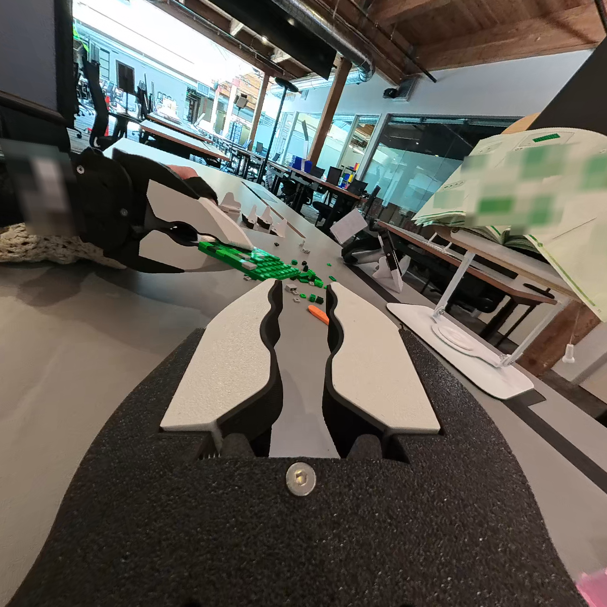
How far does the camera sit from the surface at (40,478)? About 11.9 cm
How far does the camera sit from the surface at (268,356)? About 8.2 cm
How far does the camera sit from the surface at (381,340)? About 8.8 cm
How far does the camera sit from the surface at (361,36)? About 392.9 cm
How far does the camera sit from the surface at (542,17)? About 306.0 cm
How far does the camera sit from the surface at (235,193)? About 105.1 cm
